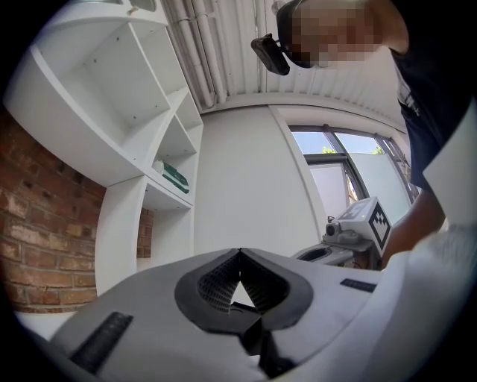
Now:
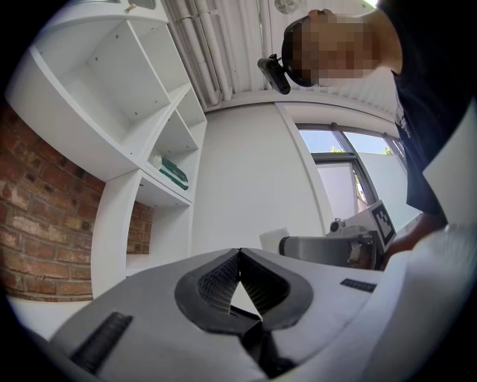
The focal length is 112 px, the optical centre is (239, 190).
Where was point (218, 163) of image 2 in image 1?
[214, 165]
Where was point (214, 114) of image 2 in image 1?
[209, 116]
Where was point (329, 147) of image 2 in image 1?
[321, 148]
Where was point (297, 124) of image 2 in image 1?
[289, 126]
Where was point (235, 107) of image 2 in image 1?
[230, 110]
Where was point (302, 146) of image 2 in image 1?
[295, 148]
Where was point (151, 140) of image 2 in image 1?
[154, 146]
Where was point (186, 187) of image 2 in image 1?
[187, 191]
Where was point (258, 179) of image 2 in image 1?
[254, 181]
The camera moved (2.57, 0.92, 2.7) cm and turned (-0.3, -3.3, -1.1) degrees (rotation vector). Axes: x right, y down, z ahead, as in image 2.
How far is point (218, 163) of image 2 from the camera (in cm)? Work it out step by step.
In image 1: (214, 165)
Lens distortion: small
With the camera's turn undone = (214, 165) rotated by (0.3, 3.3, 1.1) degrees = (221, 164)
Shift in x = 221 - 218 = 3 px, too small to triangulate
Depth by eye ~ 104.2 cm
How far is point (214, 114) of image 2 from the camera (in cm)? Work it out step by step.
In image 1: (209, 116)
Lens distortion: too large to triangulate
Depth by eye ~ 147.6 cm
